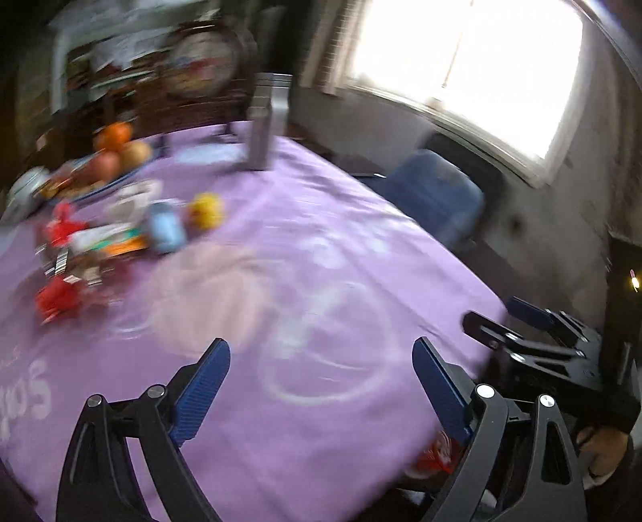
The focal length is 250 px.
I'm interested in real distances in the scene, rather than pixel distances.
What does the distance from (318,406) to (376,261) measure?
213mm

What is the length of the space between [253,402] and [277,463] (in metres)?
0.057

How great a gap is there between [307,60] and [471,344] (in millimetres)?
1426

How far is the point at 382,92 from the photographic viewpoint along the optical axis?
1.013 metres

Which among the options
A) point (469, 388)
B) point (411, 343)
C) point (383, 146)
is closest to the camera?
point (469, 388)

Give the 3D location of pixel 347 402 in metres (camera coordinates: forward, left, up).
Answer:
(0.196, -0.022, -0.114)

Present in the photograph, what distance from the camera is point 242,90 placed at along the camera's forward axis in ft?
1.687

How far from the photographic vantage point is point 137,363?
0.564ft

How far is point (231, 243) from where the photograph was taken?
0.307 meters

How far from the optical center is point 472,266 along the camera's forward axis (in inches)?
39.79

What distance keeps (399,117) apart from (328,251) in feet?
3.475

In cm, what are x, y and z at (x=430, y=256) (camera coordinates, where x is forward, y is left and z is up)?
(37.0, -17.4, 2.6)

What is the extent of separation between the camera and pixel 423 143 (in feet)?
2.884

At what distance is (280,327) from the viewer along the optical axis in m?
0.240

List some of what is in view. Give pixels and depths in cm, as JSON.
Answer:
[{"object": "yellow crumpled ball", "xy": [207, 210], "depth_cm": 29.6}, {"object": "light blue packet", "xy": [167, 227], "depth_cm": 26.4}, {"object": "purple-clothed table", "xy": [341, 249], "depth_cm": 34.2}]

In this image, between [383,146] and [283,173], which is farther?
[383,146]

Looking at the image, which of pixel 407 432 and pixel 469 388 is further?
pixel 407 432

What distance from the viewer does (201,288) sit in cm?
24.9
